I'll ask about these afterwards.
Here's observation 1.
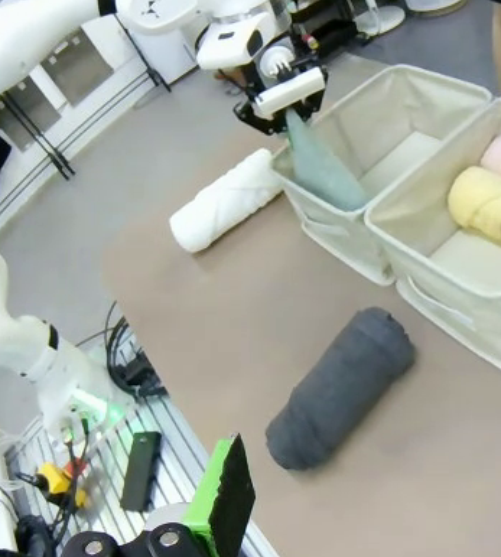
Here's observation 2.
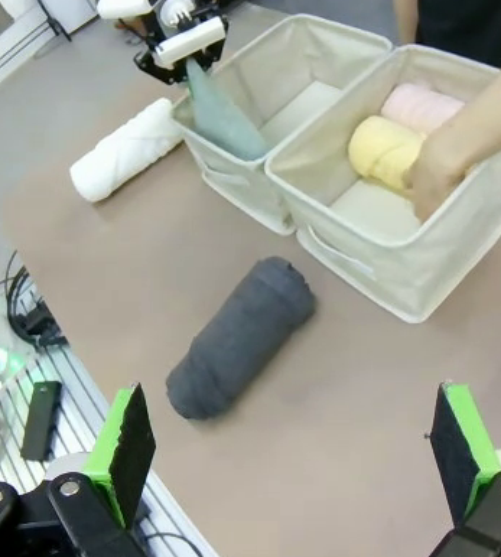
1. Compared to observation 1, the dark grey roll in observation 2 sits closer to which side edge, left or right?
left
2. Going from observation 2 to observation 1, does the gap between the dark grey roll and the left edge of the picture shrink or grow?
grow
